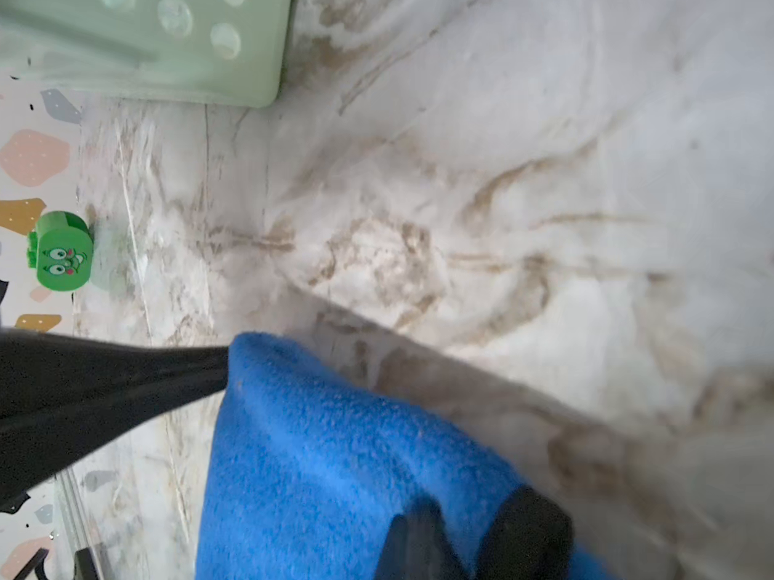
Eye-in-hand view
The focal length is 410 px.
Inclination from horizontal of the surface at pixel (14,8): 70°
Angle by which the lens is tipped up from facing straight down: 47°
